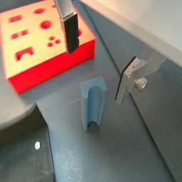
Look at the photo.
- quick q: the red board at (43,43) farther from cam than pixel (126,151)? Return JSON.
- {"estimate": true}
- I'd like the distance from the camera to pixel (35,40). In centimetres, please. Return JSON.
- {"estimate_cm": 29.4}
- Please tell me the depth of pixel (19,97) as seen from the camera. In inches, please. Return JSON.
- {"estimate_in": 10.9}
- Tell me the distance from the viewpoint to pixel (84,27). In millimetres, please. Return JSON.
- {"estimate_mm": 326}
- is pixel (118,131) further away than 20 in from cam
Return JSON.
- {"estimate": false}
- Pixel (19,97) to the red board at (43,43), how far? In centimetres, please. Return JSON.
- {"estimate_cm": 12.0}
